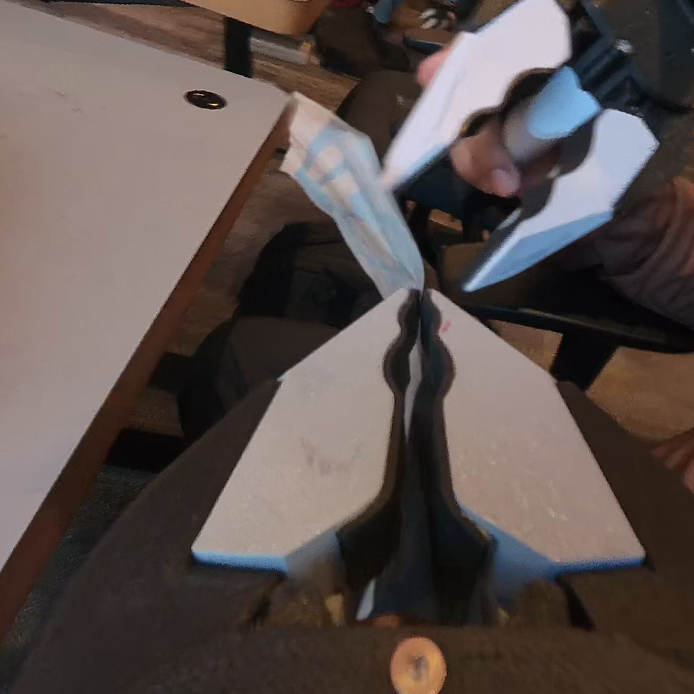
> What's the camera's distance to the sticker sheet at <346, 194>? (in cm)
Approximately 14 cm.
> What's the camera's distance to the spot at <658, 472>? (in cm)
Approximately 7 cm.
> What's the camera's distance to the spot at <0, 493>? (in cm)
Approximately 21 cm.
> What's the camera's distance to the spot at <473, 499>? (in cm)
Approximately 7 cm.
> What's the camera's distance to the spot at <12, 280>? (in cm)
Approximately 28 cm.
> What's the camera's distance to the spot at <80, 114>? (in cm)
Approximately 40 cm.
